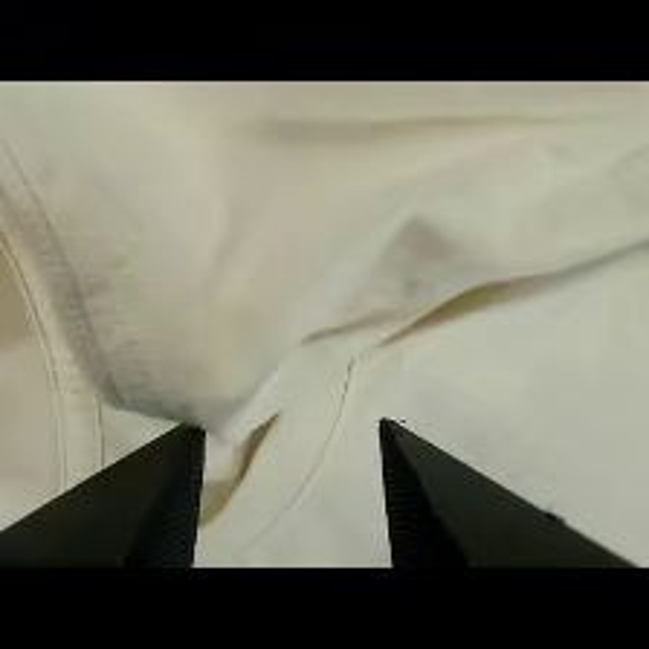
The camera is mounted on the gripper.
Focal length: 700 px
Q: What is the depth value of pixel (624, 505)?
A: 310 mm
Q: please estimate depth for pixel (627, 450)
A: 299 mm
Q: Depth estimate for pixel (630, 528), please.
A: 316 mm
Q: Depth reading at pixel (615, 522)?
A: 311 mm
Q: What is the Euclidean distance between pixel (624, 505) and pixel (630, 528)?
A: 14 mm
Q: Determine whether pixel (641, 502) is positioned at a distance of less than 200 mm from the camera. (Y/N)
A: N
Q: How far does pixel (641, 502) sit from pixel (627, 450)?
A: 32 mm
